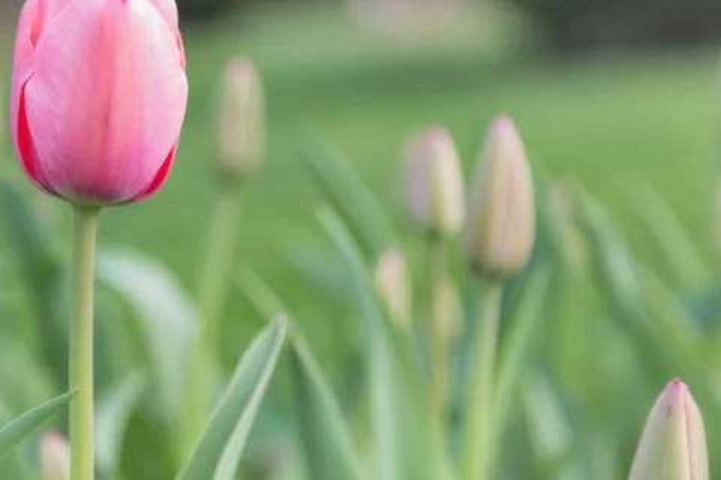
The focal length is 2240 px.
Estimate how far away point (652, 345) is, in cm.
90.9
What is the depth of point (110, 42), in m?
0.655
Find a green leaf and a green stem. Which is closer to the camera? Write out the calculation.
Green leaf: pixel (518, 345), depth ≈ 85.4 cm
Green stem: pixel (209, 315), depth ≈ 104.2 cm
Comparison: 85.4 < 104.2
Answer: green leaf
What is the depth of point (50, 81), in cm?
65.6
